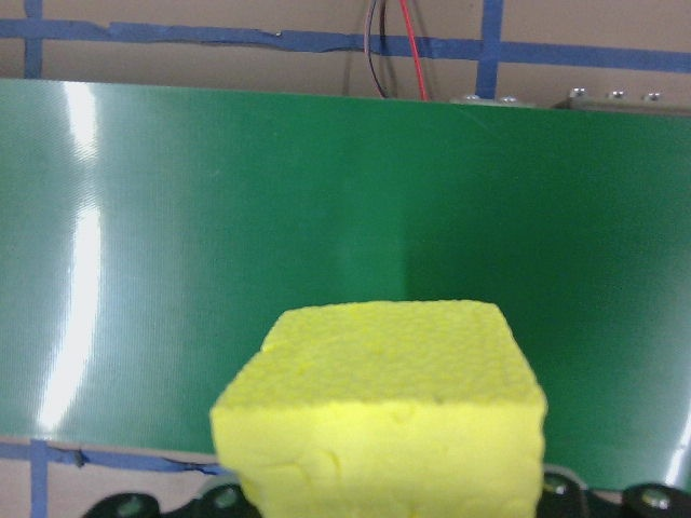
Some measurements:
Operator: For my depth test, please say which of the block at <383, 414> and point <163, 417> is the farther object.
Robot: point <163, 417>
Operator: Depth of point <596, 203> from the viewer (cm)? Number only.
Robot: 19.0
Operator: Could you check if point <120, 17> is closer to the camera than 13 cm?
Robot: no
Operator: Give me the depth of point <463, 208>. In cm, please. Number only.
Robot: 19.4
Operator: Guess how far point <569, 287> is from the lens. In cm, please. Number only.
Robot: 19.5
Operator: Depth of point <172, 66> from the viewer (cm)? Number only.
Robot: 26.0
